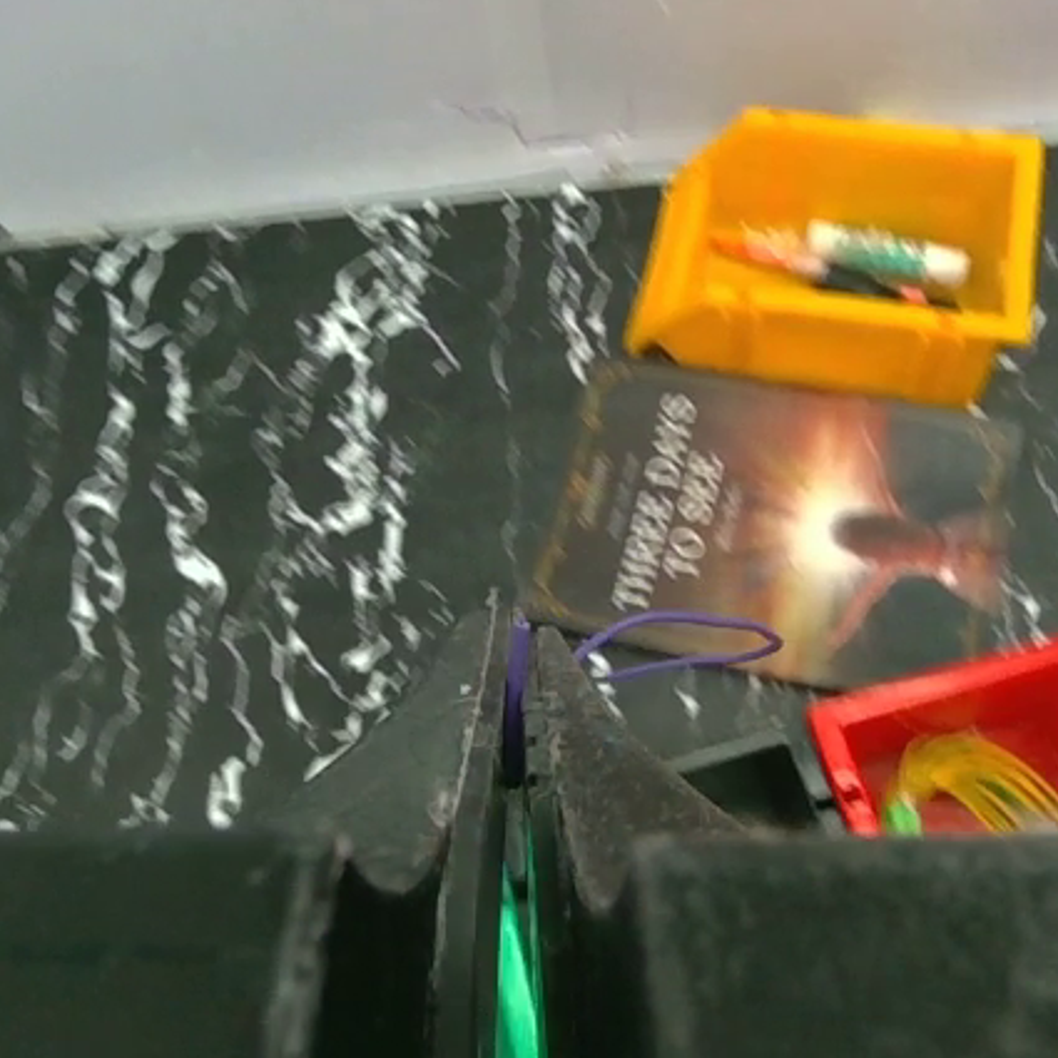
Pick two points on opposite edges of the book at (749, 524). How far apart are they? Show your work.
True span ≈ 20.3 cm
Edge pixels: (564, 491), (1001, 569)
Span in pixels = √((1001 - 564)² + (569 - 491)²) = 444 px
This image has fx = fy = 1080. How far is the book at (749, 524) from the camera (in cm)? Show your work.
Depth = focal length × true span / span in pixels = 1080 × 20.3 / 444 = 49.4 cm
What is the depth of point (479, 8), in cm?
56.3
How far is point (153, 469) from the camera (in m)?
0.580
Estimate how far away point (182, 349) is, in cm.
61.6
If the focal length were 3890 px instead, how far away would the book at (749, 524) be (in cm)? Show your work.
Depth = focal length × true span / span in pixels = 3890 × 20.3 / 444 = 177.9 cm
